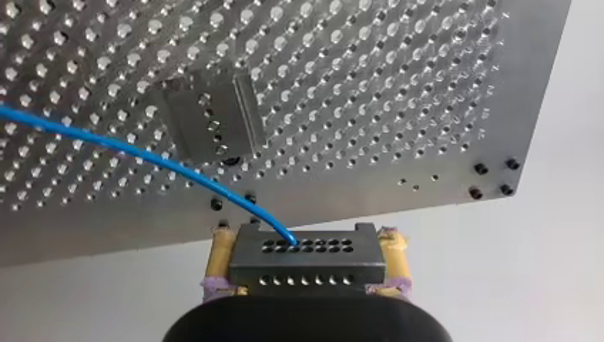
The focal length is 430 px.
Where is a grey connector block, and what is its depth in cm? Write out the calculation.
Pixel: (207, 103)
Opposite edges: (196, 72), (222, 159)
Size in the image = √((222 − 196)² + (159 − 72)²) = 91 px
Actual size ≈ 4.4 cm
Distance from the camera = focal length × actual size / size in the image = 430 × 4.4 / 91 = 20.8 cm
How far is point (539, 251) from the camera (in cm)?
49.4
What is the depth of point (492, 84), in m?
0.342
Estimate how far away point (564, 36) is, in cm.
33.1
